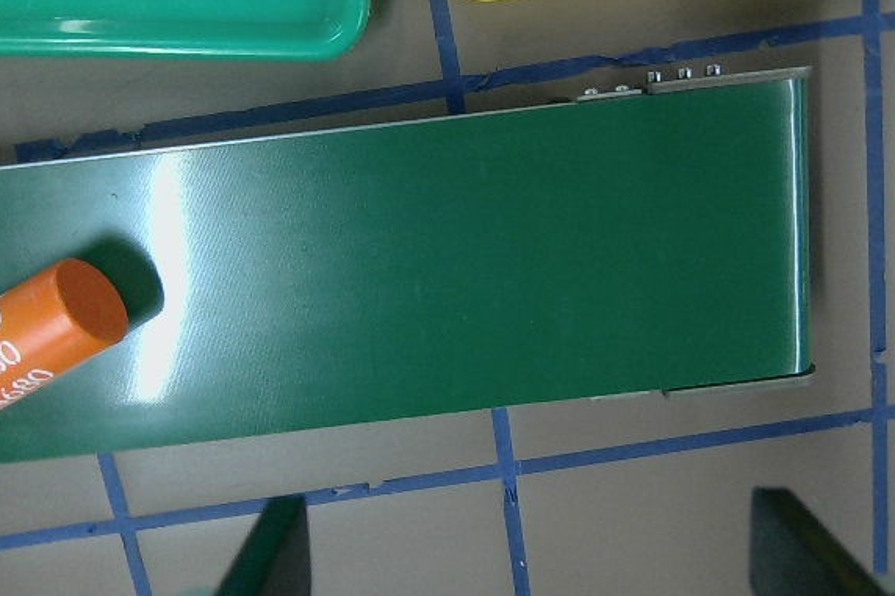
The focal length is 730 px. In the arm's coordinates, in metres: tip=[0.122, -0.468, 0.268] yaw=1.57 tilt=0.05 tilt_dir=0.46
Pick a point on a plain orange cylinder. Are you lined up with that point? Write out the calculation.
Plain orange cylinder: pixel (63, 316)
Spot straight below the gripper: (487, 299)
Error right in the image ≈ -0.195 m
Error up in the image ≈ 0.004 m
Image right, in the arm's axes = (cos(yaw), sin(yaw)) = (cos(1.57), sin(1.57)) = (0.001, 1.000)
Image up, in the arm's axes = (-sin(yaw), cos(yaw)) = (-1.000, 0.001)
Move = error right * image right + error up * image up = -0.195 * (0.001, 1.000) + 0.004 * (-1.000, 0.001) = (-0.004, -0.195) m
New position = tip + move = (0.122, -0.468) + (-0.004, -0.195) = (0.118, -0.663) m
Length of the move = sqrt((-0.004)^2 + (-0.195)^2) = 0.195 m
Lined up (within 0.02 m)? 0.195 >= 0.02, so no
